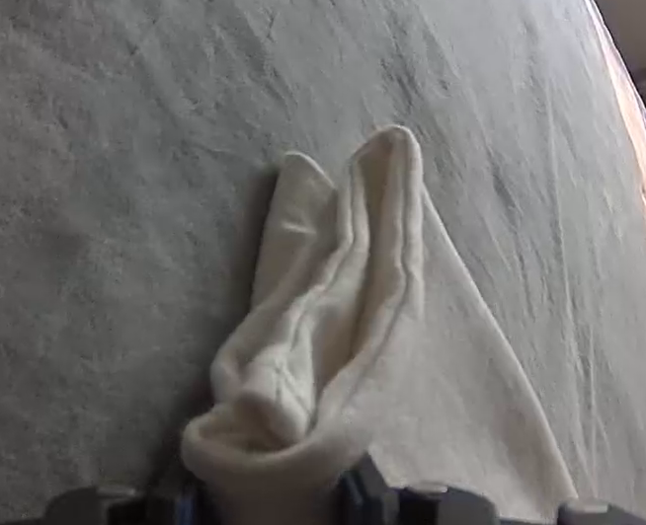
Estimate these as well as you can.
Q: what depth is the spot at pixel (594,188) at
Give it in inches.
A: It's 25.9 in away.
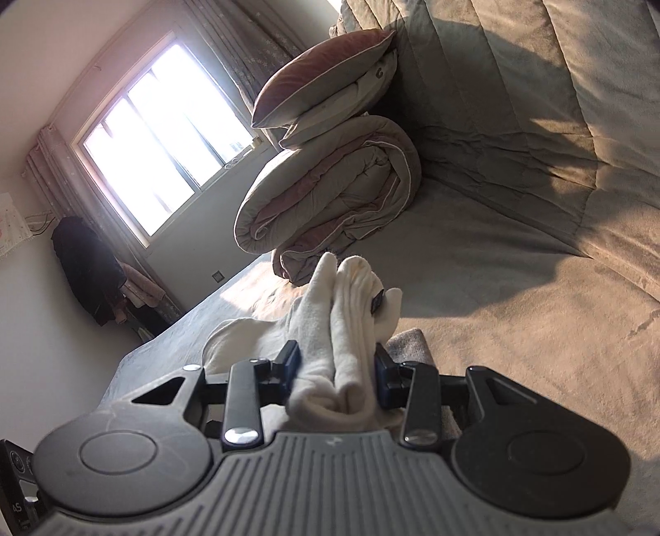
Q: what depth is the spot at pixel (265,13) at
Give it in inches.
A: It's 62.1 in away.
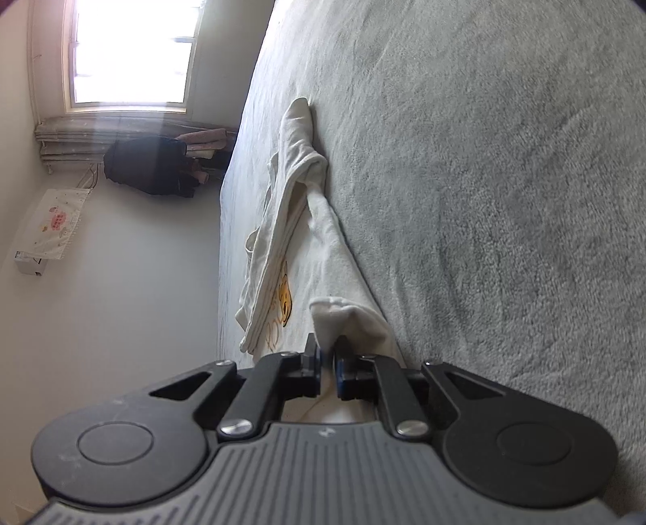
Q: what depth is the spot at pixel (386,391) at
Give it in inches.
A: It's 2.9 in away.
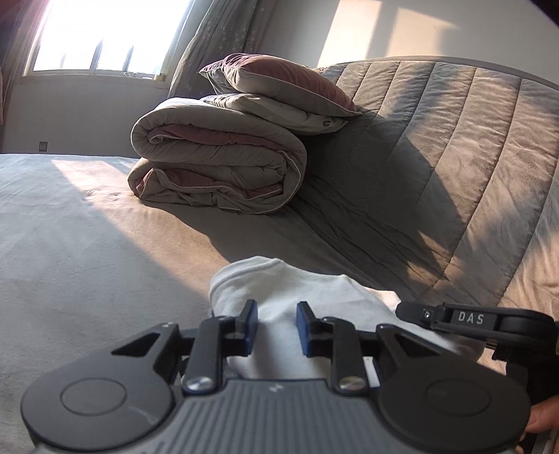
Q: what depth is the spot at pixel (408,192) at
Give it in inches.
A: It's 21.6 in away.
